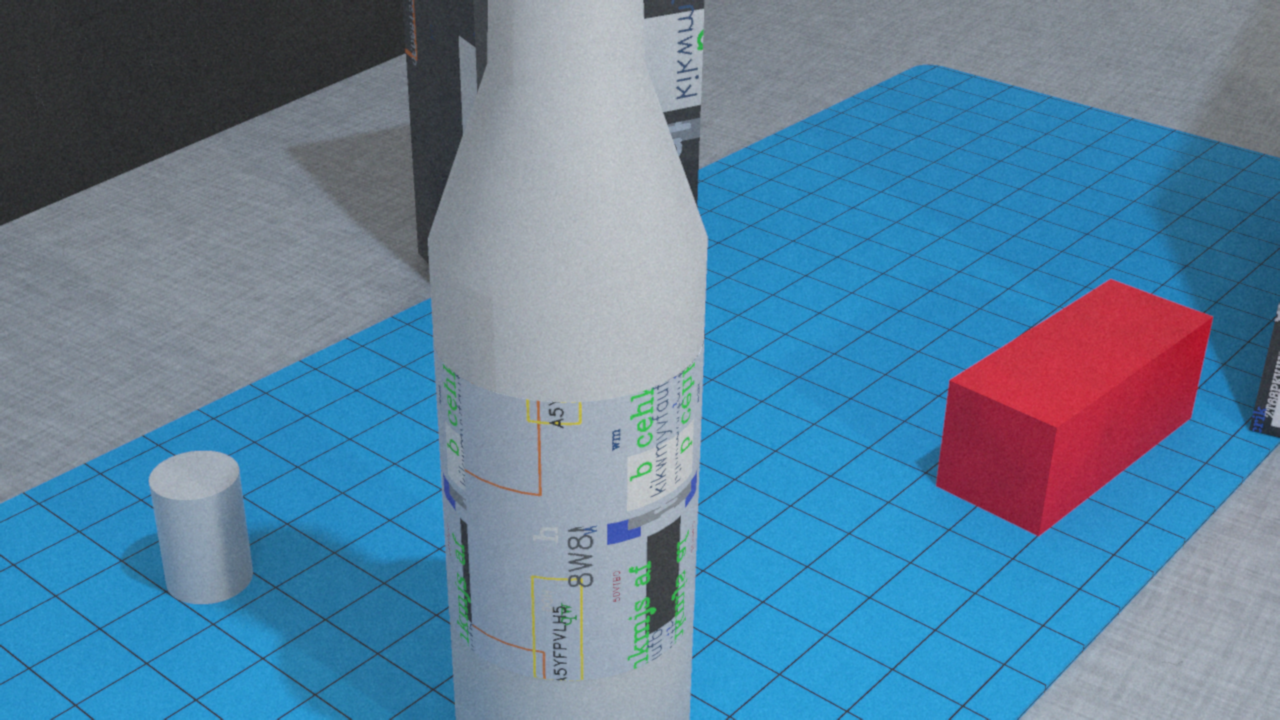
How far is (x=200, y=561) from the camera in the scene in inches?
17.72

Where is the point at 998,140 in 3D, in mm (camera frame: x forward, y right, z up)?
(758, 167, 102)

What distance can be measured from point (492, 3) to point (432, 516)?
21.6 cm

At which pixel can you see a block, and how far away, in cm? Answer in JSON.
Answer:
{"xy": [1071, 404], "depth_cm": 48.2}

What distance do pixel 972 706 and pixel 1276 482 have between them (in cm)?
16.0

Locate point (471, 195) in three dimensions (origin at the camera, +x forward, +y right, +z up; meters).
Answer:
(0.328, -0.034, 0.033)

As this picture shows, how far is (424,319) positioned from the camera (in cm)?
60.2

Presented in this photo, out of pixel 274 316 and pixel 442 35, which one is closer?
pixel 442 35

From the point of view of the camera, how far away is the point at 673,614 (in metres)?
0.38

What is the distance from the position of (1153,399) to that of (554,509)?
0.25 m

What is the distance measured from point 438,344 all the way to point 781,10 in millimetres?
624

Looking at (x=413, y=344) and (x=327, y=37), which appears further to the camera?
(x=327, y=37)

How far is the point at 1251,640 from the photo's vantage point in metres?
0.45

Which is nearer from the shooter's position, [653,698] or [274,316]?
[653,698]

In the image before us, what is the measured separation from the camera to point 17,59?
84.2 cm

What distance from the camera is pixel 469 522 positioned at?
1.187 feet

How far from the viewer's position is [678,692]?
0.40 metres

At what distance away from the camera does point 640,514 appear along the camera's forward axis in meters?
0.35
